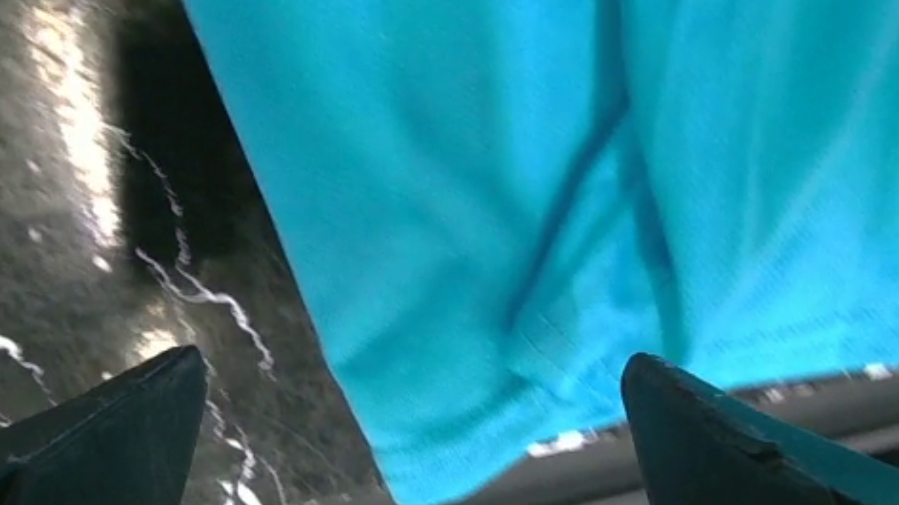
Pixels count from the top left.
Query: How big is the gap between the gripper tips and the teal cloth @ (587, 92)? Give it in m. Roughly is fine. Return JSON.
Result: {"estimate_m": 0.08}
